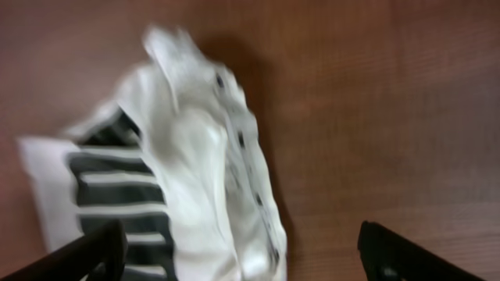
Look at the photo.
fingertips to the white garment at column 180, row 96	12.5 cm.
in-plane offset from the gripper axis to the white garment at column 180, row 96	5.1 cm left / 2.2 cm up.
